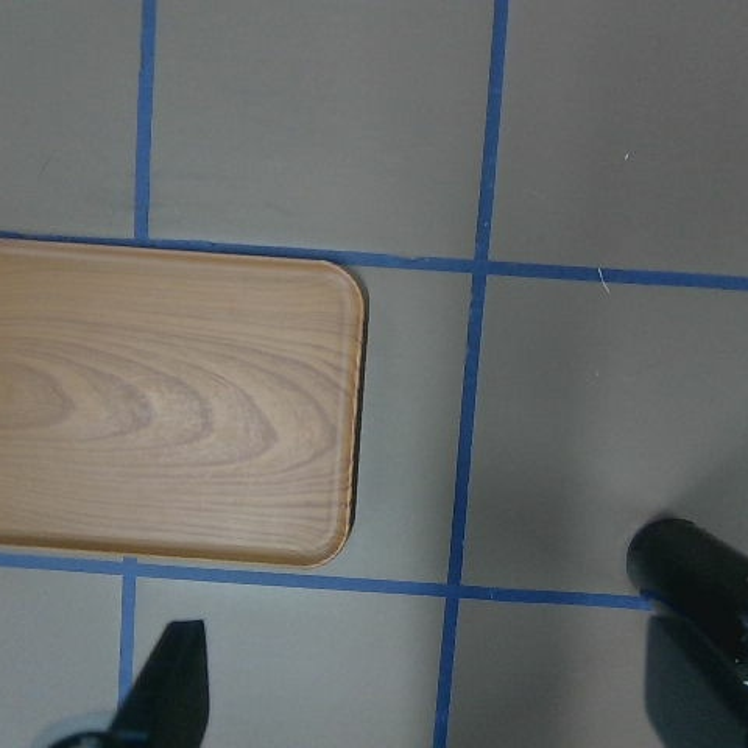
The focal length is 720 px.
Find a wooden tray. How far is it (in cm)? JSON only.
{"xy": [134, 401], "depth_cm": 52.9}
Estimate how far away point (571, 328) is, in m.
0.522
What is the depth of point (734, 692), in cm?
11.6
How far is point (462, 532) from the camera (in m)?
0.538
